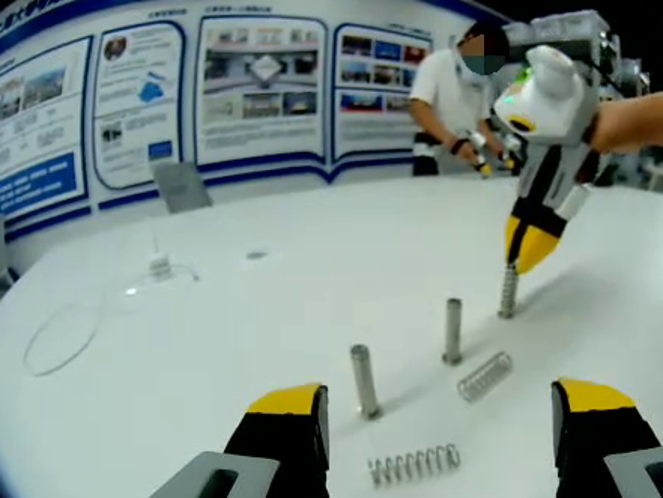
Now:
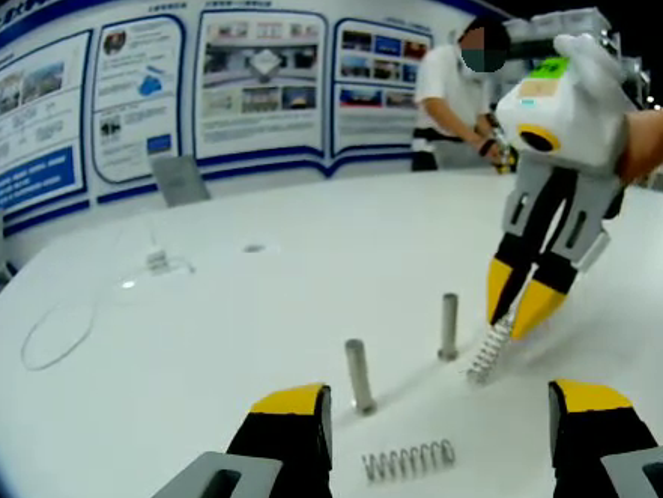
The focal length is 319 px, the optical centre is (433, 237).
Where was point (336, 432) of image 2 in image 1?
[336, 434]
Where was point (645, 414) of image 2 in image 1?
[648, 414]
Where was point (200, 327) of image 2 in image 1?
[204, 333]
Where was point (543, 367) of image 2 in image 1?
[547, 371]
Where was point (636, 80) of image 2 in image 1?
[635, 82]
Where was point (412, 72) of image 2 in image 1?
[412, 77]
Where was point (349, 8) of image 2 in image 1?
[349, 13]
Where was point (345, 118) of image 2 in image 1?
[345, 123]
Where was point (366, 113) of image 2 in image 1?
[366, 118]
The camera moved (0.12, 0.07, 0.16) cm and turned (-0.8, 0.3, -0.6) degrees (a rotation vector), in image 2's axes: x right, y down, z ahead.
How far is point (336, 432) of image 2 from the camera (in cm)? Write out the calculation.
In image 1: (336, 434)
Lens distortion: too large to triangulate
Depth ≈ 17.3 cm
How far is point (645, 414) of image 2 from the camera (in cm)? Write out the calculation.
In image 1: (648, 414)
Lens distortion: too large to triangulate
Depth ≈ 17.5 cm
